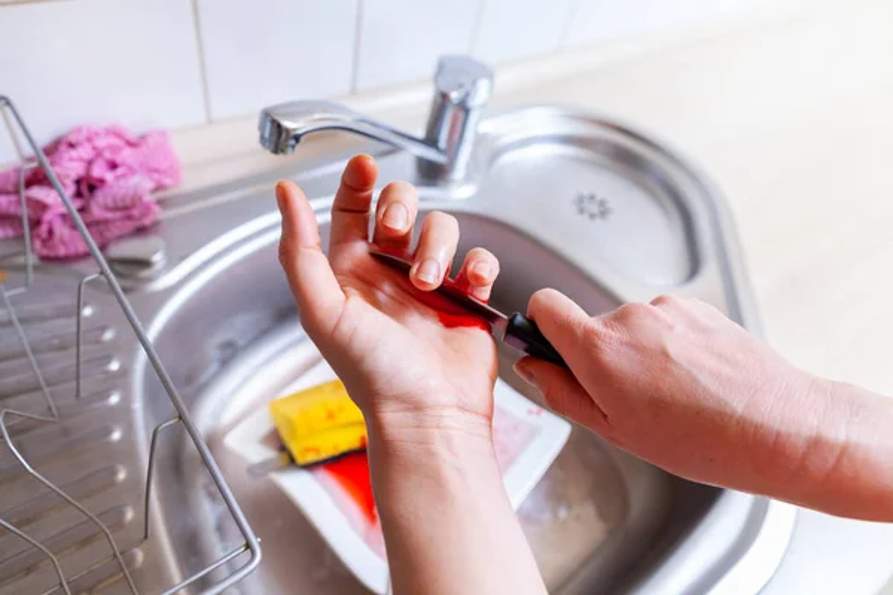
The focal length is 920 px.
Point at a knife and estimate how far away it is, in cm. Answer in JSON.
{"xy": [491, 316], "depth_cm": 54.2}
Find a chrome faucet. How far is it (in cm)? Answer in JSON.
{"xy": [439, 133], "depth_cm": 69.0}
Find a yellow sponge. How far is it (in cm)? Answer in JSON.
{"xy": [319, 423], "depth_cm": 62.5}
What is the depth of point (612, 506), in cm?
66.2
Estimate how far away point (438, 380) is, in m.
0.513
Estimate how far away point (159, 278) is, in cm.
59.9
